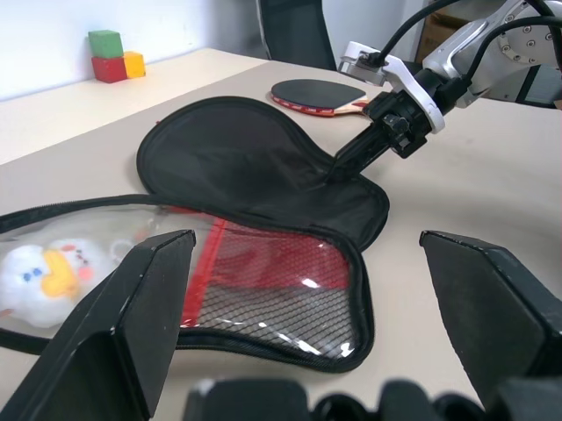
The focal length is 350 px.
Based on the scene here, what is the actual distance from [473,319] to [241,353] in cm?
13.2

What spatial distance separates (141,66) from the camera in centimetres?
63.3

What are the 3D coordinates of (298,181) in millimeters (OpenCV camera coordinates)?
(17, -32, 356)

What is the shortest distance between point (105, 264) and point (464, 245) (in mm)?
227

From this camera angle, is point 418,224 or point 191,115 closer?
point 418,224

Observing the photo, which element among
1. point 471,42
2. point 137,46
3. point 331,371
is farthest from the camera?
point 137,46

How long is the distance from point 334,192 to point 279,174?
61mm

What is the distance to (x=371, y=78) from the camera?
29.6cm

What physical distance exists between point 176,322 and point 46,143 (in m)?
0.426

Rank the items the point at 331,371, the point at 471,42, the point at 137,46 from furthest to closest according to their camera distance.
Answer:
the point at 137,46 → the point at 471,42 → the point at 331,371

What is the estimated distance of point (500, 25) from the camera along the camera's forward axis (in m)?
0.262

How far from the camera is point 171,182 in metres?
0.332

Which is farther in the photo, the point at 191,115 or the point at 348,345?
the point at 191,115

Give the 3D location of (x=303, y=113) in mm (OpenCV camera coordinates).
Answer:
(34, -152, 532)

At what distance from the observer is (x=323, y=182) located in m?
0.356

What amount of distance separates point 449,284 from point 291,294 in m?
0.147

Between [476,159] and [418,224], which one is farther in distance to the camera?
[476,159]

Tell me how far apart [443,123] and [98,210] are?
31.0 centimetres

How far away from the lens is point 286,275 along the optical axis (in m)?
0.239

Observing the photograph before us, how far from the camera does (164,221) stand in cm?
28.9

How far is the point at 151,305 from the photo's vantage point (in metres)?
0.070

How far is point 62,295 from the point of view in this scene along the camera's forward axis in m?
0.201

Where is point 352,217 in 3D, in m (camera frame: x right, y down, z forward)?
(0.064, 0.005, 0.311)
